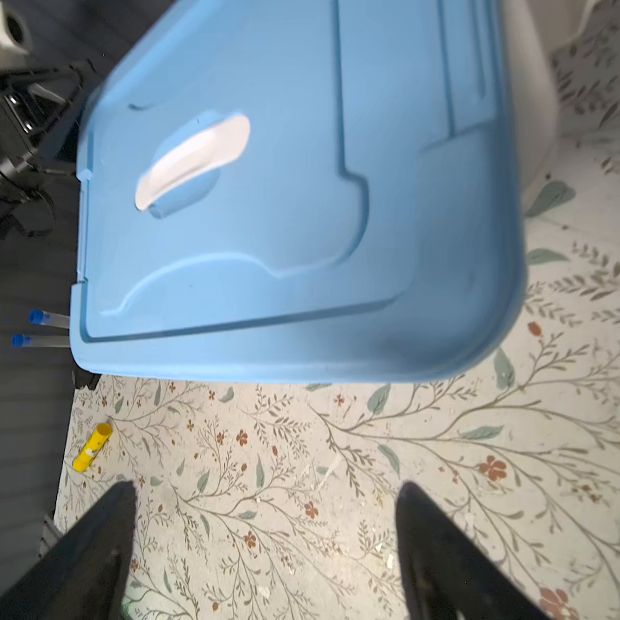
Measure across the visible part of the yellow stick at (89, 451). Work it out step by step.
Physical size ≈ 10.4 cm
Edges: (75, 471), (109, 423)
Size in pixels = √((109 - 75)² + (471 - 423)²) = 59 px
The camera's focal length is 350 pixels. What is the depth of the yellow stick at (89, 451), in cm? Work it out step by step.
Distance = focal length · physical size / size in pixels = 350 · 10.4 / 59 = 61.7 cm
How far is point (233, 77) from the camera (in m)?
0.197
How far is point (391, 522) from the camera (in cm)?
28.3
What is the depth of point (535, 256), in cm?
24.7
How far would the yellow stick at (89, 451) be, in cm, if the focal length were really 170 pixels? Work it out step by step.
Distance = focal length · physical size / size in pixels = 170 · 10.4 / 59 = 30.0 cm
